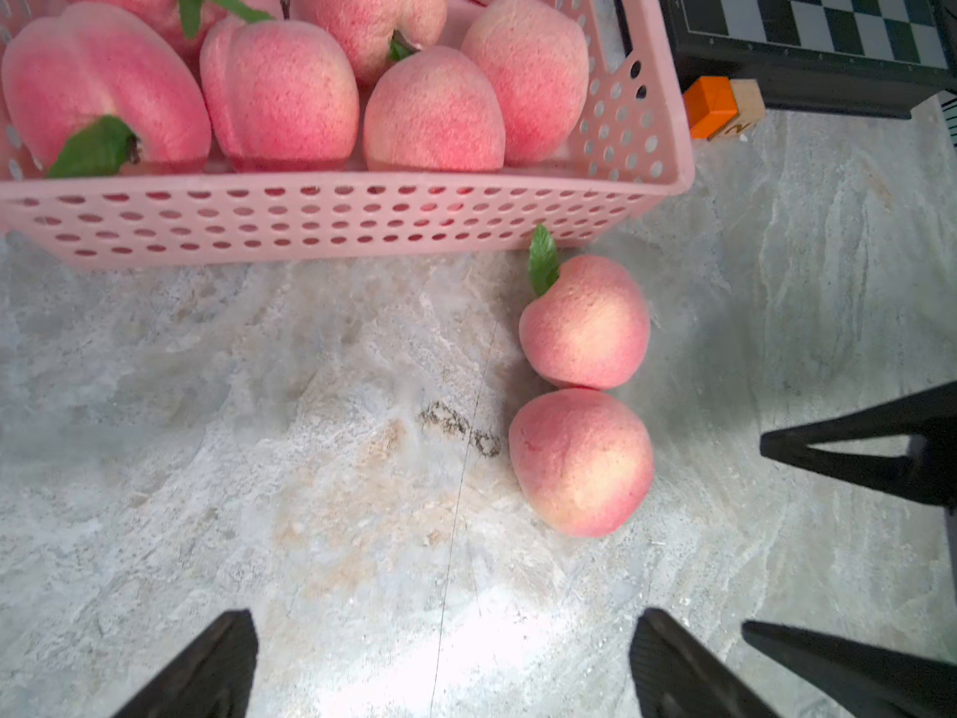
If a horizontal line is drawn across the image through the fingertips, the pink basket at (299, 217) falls above it.
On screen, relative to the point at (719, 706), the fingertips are higher.
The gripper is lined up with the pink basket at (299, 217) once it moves 0.06 m left and 0.06 m up.
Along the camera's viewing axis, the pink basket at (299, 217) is 0.19 m out.
